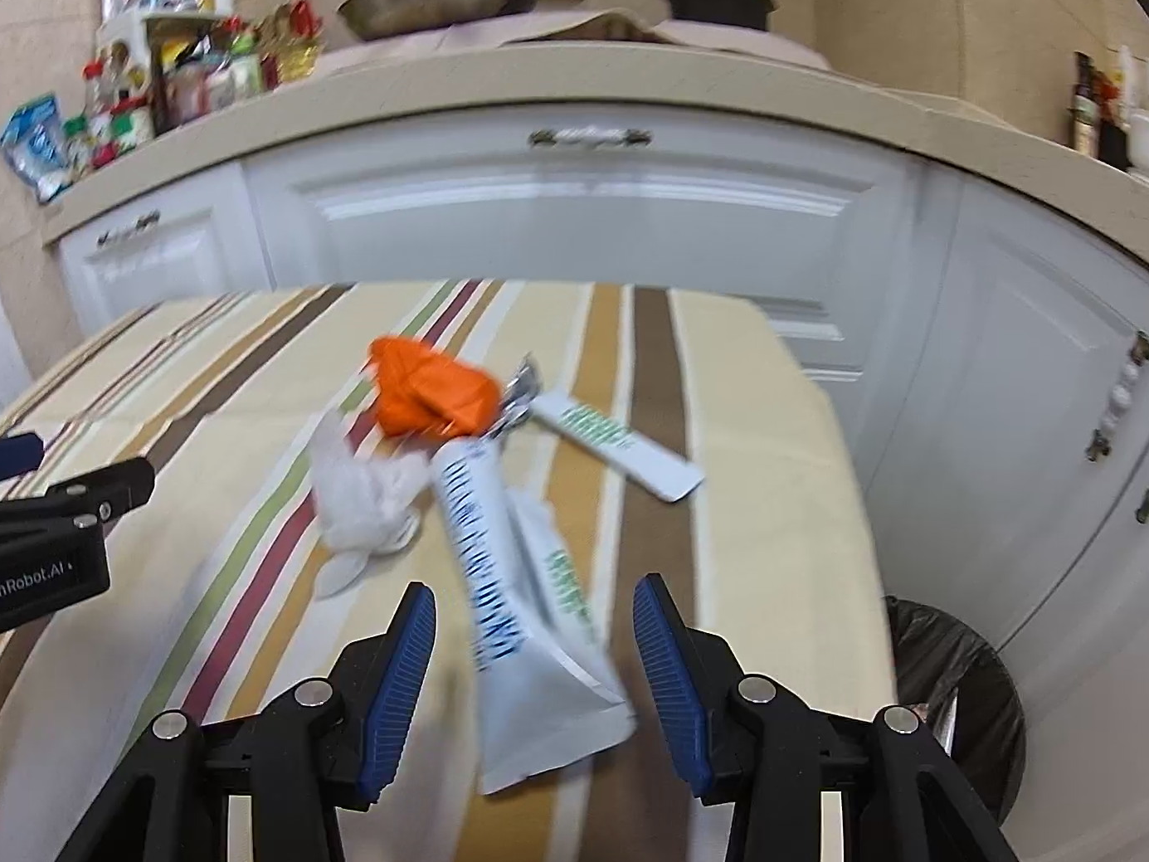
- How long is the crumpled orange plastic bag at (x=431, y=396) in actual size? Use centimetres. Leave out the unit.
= 5.7
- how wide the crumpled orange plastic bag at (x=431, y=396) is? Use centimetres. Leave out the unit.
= 4.0
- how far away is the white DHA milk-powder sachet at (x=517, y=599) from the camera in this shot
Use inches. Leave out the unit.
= 5.2
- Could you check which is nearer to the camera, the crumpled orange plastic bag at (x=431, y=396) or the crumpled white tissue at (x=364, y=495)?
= crumpled white tissue
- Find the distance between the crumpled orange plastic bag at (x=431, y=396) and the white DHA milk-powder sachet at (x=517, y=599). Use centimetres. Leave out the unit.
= 10.1
